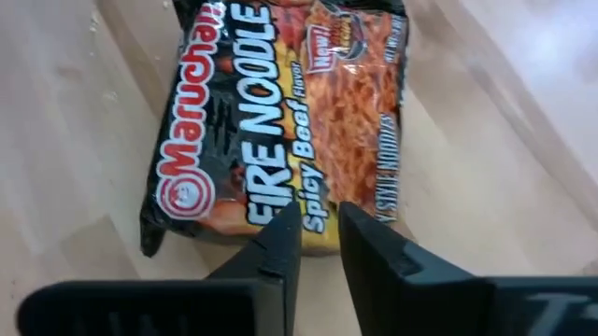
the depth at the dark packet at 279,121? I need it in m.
0.124 m
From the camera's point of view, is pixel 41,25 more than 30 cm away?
Nope
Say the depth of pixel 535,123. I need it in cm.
17.0 cm
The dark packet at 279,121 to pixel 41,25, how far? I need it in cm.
16.5 cm
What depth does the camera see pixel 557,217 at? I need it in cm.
16.2 cm
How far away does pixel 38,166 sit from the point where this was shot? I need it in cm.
16.3 cm
